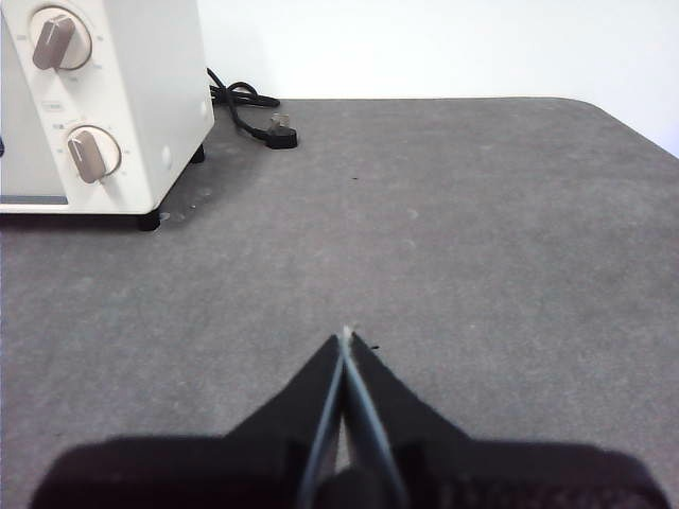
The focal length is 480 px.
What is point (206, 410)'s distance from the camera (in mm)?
254

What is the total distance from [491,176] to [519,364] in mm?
269

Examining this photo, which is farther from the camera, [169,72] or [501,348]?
[169,72]

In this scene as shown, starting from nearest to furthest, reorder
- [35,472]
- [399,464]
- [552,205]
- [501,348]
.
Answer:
[399,464], [35,472], [501,348], [552,205]

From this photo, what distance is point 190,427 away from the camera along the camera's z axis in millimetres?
245

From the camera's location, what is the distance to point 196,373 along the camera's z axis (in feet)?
0.903

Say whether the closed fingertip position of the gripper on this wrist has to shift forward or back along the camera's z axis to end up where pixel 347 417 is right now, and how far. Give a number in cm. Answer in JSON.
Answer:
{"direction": "back", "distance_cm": 2.0}

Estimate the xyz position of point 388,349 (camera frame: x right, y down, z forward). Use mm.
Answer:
(25, 59, 293)

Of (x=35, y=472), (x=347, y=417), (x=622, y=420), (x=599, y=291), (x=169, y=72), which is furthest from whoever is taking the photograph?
(x=169, y=72)

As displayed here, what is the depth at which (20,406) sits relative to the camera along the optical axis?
25.4 centimetres

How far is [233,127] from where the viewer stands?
0.620m

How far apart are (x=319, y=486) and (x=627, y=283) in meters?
0.335

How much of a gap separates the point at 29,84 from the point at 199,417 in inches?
9.57

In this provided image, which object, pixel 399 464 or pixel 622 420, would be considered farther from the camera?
pixel 622 420

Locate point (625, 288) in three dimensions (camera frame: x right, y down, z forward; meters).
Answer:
(0.199, 0.026, 0.346)

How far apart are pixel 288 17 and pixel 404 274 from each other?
481mm

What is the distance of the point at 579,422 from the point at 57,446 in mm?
264

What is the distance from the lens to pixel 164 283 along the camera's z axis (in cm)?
34.4

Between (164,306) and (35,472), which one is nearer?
(35,472)

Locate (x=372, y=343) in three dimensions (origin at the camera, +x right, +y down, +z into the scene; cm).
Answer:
(1.5, 5.6, 29.7)

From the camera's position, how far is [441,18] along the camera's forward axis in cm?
68.1

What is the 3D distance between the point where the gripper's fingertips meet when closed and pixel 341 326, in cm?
17.7

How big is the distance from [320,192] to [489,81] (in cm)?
41.0

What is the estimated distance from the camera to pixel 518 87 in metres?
0.738

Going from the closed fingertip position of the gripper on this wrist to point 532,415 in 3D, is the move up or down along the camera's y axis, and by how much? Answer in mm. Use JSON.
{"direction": "down", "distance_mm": 60}

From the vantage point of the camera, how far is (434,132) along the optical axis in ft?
2.022

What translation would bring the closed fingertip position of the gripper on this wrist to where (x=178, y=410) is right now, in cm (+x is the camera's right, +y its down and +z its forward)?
(-8.9, 5.8, 12.0)
